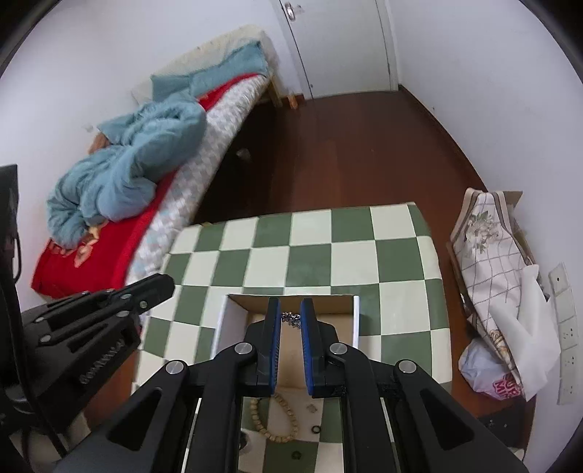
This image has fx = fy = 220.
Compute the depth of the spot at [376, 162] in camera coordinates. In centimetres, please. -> Depth: 112.4 centimetres.
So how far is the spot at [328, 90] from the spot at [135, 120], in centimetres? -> My estimate is 170.2 centimetres.
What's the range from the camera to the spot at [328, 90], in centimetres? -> Its depth is about 175.8 centimetres.
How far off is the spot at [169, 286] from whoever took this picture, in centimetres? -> About 15.5 centimetres from the camera.
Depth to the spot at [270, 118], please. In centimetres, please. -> Depth: 179.9 centimetres.
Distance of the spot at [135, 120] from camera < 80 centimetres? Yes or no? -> No
